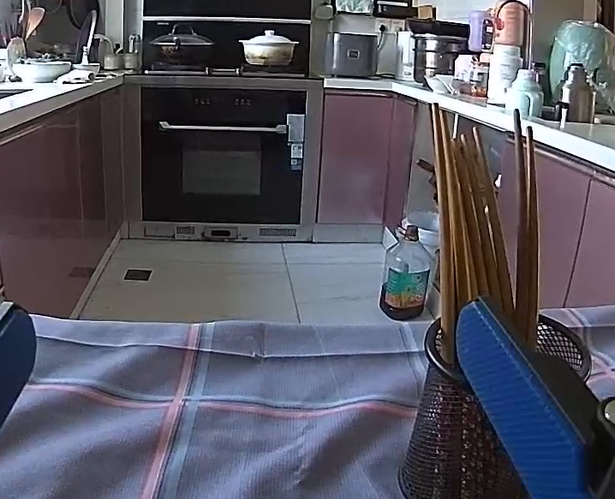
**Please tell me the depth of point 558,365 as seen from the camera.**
9 cm.

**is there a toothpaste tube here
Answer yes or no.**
No.

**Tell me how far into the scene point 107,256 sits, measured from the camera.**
215 cm.

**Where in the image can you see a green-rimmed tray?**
Not in the image.

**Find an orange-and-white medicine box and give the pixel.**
Not visible.

